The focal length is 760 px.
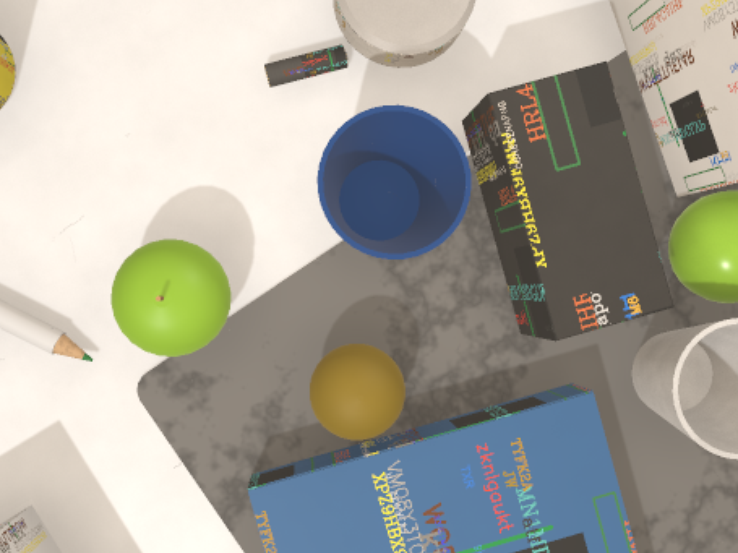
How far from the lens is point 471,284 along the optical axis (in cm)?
48.5

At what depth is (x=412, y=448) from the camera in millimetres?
444

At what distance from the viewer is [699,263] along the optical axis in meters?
0.448

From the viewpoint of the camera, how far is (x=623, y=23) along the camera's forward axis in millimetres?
488

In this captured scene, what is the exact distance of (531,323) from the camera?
45.7 centimetres

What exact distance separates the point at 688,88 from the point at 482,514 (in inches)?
10.71

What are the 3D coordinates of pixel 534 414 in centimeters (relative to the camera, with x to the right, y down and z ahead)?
(9.7, 8.1, 45.1)

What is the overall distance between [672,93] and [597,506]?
0.815 feet

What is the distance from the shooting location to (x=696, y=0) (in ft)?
1.345

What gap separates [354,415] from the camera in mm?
423

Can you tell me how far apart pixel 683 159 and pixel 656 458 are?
188 mm

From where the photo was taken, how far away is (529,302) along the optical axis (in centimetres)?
44.8

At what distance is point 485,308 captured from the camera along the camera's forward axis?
486 mm

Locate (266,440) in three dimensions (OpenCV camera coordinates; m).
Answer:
(-0.064, 0.103, 0.472)

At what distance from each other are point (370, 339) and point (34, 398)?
212 millimetres

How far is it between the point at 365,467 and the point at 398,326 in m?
0.091

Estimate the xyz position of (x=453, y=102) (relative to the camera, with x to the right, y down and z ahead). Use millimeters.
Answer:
(53, -110, 488)
